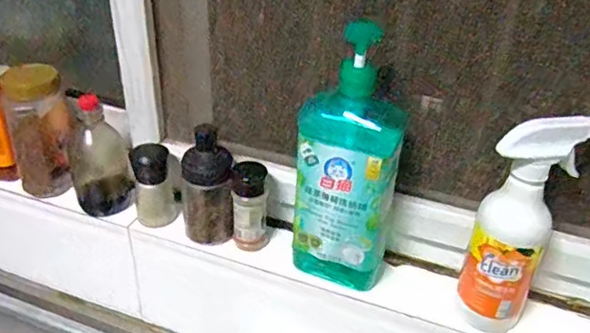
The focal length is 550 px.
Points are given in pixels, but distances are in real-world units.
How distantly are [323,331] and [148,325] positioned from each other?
25.3 cm

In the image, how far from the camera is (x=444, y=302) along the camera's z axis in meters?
0.583

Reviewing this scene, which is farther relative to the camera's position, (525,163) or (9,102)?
(9,102)

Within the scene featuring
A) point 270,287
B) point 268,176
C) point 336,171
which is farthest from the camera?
point 270,287

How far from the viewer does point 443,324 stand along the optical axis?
56.5cm

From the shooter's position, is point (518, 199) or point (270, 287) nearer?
point (518, 199)

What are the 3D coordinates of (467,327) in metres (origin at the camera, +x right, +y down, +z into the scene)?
(0.177, 0.165, 0.560)

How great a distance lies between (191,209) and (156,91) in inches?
5.86

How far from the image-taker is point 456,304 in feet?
1.901

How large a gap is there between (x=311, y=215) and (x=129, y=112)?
0.263m

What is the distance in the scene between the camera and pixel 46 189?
70.8 cm

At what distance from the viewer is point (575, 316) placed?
578 mm

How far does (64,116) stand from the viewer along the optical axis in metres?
0.681

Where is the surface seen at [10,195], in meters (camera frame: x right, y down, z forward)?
(-0.388, 0.039, 0.745)

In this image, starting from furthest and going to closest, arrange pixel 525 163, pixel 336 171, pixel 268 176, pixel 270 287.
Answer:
pixel 270 287, pixel 268 176, pixel 336 171, pixel 525 163

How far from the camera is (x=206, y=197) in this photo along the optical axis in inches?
24.65

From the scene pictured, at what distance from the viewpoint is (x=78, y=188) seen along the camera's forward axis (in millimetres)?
683

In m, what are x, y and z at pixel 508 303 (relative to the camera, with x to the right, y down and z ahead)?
(0.204, 0.132, 0.524)

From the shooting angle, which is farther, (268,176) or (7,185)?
(7,185)

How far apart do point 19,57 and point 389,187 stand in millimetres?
485

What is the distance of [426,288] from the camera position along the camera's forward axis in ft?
1.961

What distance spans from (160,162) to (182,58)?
0.417 feet

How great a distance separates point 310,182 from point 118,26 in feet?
0.929
